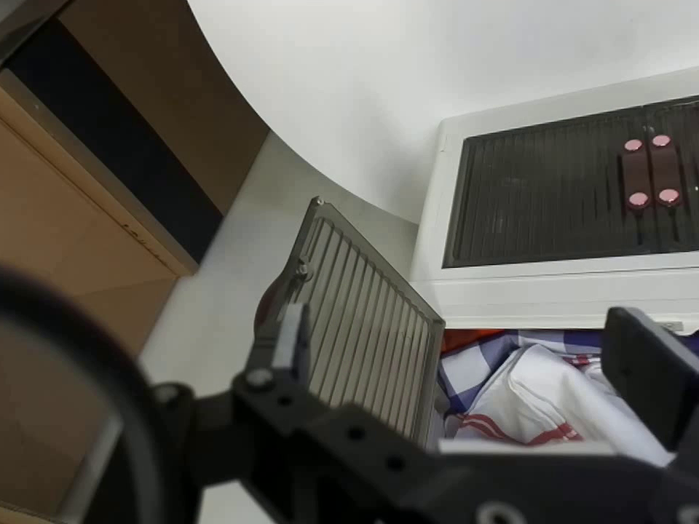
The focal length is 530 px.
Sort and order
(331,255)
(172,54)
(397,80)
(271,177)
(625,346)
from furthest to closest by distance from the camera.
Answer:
1. (271,177)
2. (172,54)
3. (397,80)
4. (331,255)
5. (625,346)

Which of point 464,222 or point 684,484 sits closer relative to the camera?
point 684,484

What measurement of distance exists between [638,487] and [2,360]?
45.27 inches

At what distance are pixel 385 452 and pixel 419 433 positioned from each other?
0.390 meters

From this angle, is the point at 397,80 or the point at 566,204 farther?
the point at 397,80

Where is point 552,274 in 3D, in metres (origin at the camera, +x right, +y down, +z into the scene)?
(0.189, 0.012, 0.496)

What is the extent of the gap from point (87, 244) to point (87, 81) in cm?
32.8

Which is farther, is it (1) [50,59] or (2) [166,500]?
(1) [50,59]

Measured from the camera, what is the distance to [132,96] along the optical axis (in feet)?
3.679

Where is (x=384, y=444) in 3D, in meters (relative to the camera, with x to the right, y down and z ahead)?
(0.006, 0.031, 0.089)

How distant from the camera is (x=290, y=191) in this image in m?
1.452

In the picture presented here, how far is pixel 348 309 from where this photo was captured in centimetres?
42.2

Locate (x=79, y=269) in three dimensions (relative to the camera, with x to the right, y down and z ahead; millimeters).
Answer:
(-558, 16, 1109)

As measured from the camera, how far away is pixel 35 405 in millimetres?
1042

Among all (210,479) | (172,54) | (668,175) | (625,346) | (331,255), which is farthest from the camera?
(172,54)

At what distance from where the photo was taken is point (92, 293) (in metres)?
1.144

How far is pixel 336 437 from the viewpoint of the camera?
91 mm

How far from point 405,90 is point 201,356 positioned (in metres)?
0.770

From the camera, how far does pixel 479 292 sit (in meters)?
0.521

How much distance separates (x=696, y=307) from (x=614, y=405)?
4.71 inches

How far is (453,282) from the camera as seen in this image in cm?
54.4

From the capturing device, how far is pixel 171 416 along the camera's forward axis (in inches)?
4.01

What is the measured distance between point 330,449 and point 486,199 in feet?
1.782
